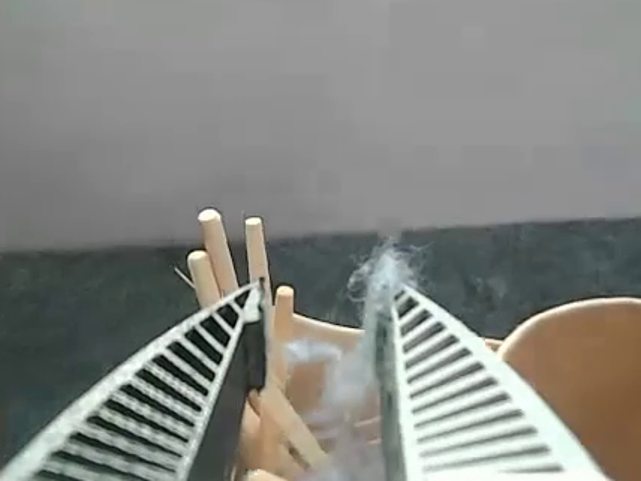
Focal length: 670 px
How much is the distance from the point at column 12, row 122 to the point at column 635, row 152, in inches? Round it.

14 inches

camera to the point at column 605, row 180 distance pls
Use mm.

445 millimeters

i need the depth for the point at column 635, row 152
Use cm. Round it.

43 centimeters

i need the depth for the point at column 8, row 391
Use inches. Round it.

14 inches

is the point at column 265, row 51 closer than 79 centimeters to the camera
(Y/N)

Y

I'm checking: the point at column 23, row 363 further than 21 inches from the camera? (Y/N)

N

